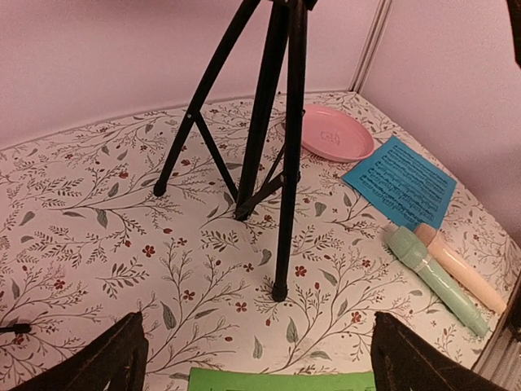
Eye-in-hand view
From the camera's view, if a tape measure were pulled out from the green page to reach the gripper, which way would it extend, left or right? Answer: Right.
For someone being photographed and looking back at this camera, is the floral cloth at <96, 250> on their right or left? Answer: Right.
